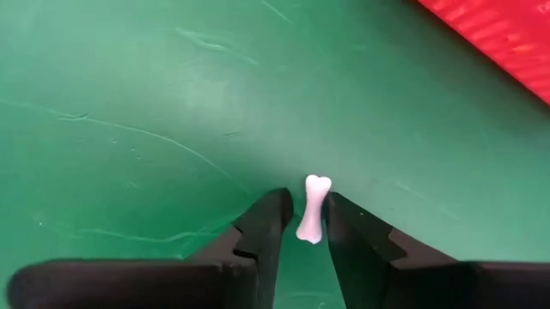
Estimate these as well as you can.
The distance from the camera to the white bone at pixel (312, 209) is 4 in.
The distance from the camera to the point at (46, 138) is 3 in.
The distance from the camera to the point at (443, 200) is 4 in.
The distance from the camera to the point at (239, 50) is 4 in.
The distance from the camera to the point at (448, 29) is 4 in.
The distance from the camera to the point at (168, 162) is 3 in.
